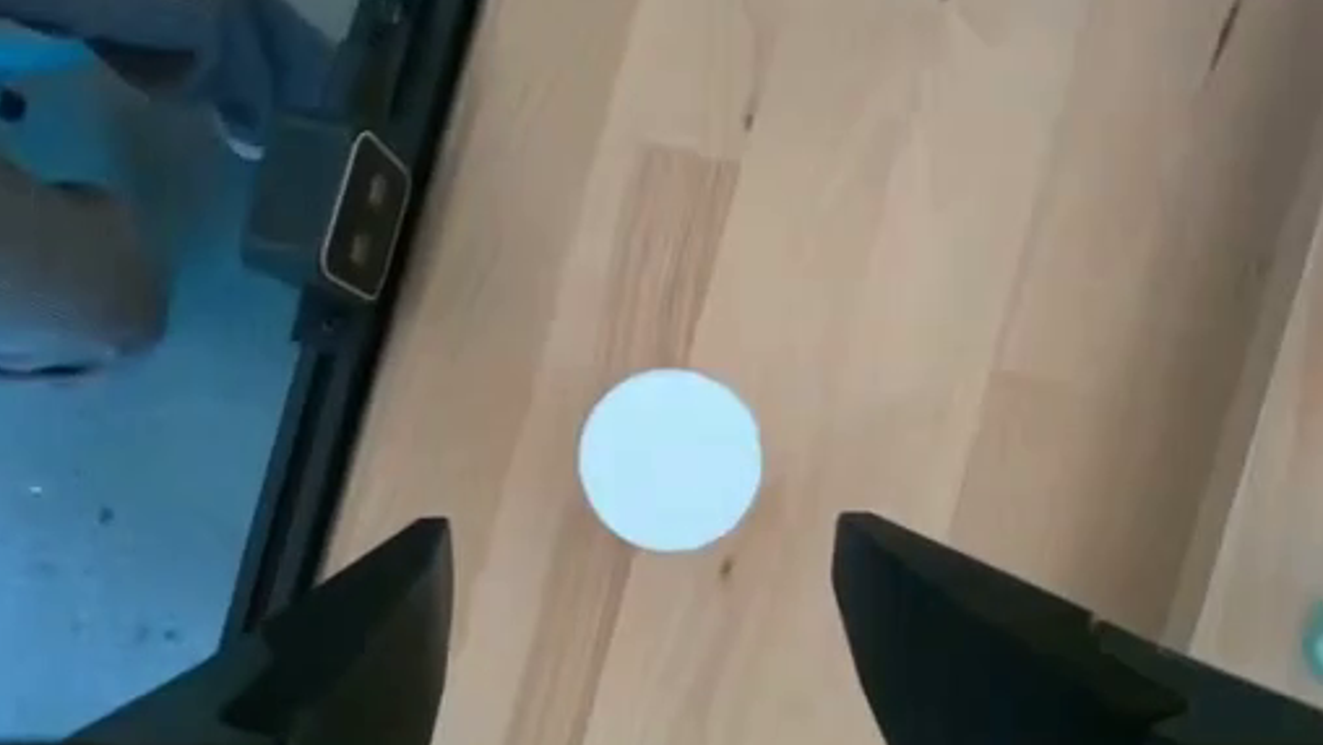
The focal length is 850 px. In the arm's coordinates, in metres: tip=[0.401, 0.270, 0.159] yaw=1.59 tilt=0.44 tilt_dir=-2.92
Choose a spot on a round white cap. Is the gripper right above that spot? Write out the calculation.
Round white cap: at (670, 462)
Going straight down, the gripper lands at: (649, 515)
Offset right in the picture ≈ 0.005 m
Offset up in the picture ≈ 0.013 m
Picture right, in the arm's axes = (cos(yaw), sin(yaw)) = (cos(1.59), sin(1.59)) = (-0.019, 1.000)
Picture up, in the arm's axes = (-sin(yaw), cos(yaw)) = (-1.000, -0.019)
Move = offset right * picture right + offset up * picture up = 0.005 * (-0.019, 1.000) + 0.013 * (-1.000, -0.019) = (-0.013, 0.005) m
Target = tip + move = (0.401, 0.270) + (-0.013, 0.005) = (0.388, 0.275) m
Distance to move = sqrt((-0.013)^2 + 0.005^2) = 0.014 m
Lined up (within 0.02 m)? 0.014 < 0.02, so yes
